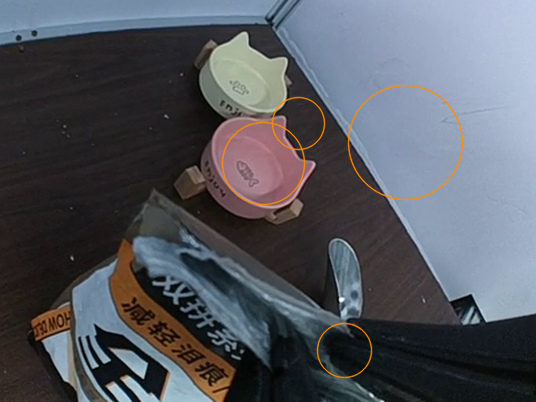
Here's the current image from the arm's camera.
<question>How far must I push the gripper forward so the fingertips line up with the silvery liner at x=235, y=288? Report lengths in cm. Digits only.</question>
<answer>0.6</answer>
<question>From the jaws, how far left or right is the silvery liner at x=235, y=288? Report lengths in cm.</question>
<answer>left by 0.9</answer>
